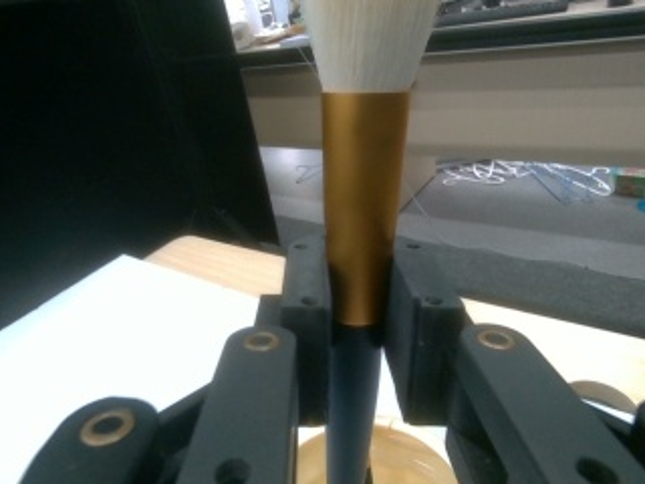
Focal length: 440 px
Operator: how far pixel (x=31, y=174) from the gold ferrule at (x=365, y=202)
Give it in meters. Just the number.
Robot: 1.08
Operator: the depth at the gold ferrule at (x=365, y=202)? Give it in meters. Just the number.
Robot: 0.09
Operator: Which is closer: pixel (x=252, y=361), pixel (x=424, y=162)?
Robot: pixel (x=252, y=361)
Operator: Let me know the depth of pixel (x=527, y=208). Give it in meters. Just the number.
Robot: 1.84
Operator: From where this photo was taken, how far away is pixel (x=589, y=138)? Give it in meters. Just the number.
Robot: 1.35
